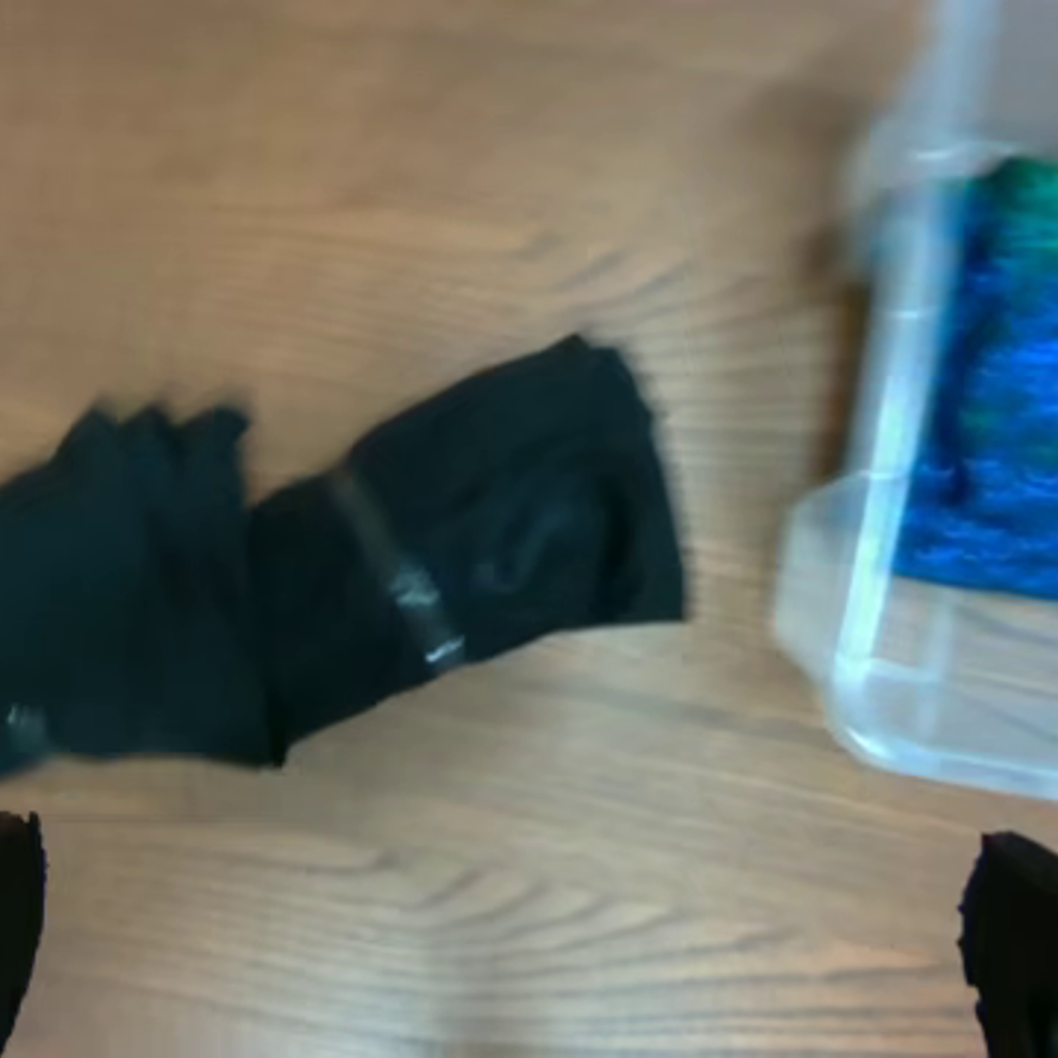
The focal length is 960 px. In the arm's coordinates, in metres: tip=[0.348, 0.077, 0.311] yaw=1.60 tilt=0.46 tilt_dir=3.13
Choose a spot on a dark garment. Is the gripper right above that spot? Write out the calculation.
Dark garment: pixel (119, 618)
Going straight down, the gripper lands at: (480, 618)
Error right in the picture ≈ -0.147 m
Error up in the picture ≈ -0.002 m
Picture right, in the arm's axes = (cos(yaw), sin(yaw)) = (cos(1.60), sin(1.60)) = (-0.029, 1.000)
Picture up, in the arm's axes = (-sin(yaw), cos(yaw)) = (-1.000, -0.029)
Move = error right · picture right + error up · picture up = -0.147 · (-0.029, 1.000) + (-0.002) · (-1.000, -0.029) = (0.006, -0.147) m
Goal = tip + move = (0.348, 0.077) + (0.006, -0.147) = (0.354, -0.070) m
Length of the move = √(0.006² + (-0.147)²) = 0.147 m
Lined up (within 0.02 m)? 0.147 ≥ 0.02, so no
